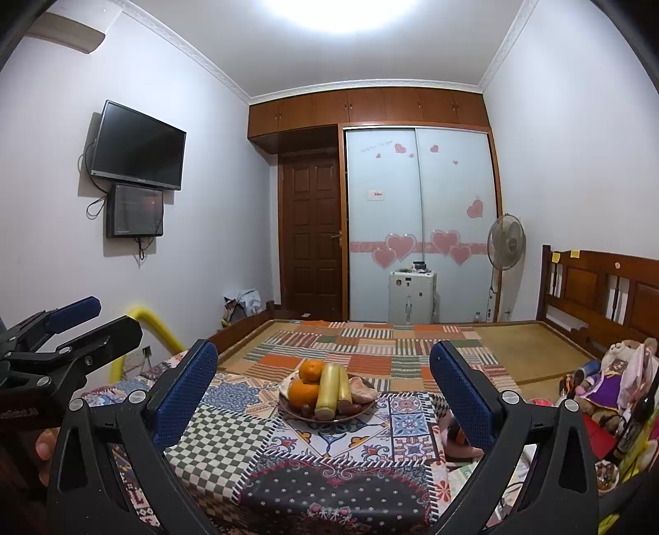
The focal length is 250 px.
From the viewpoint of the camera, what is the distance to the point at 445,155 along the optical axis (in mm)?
2021

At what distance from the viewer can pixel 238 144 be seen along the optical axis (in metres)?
2.292

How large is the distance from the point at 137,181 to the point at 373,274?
2.038 m

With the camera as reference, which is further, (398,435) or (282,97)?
(282,97)

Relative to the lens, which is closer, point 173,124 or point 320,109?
point 173,124

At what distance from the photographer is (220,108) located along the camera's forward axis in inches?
74.26

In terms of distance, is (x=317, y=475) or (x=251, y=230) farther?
(x=251, y=230)

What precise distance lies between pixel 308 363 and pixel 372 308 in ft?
6.379

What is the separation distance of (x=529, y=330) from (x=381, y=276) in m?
1.415

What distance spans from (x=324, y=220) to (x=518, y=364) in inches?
100.48

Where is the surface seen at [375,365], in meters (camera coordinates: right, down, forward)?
(0.227, 0.389, 1.007)

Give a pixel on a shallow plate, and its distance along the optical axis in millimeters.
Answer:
[285,407], 430 millimeters

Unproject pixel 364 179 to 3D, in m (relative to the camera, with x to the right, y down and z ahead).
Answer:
(0.398, -0.878, 2.263)

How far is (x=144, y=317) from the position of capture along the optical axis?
123.9 cm

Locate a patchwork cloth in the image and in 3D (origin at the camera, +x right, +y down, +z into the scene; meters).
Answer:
(223, 436), at (-0.172, 0.285, 0.354)

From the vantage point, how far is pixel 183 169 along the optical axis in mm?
1560

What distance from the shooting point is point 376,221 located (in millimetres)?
2284

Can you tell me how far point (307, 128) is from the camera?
229.9 cm

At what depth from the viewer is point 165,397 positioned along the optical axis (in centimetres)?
6.7
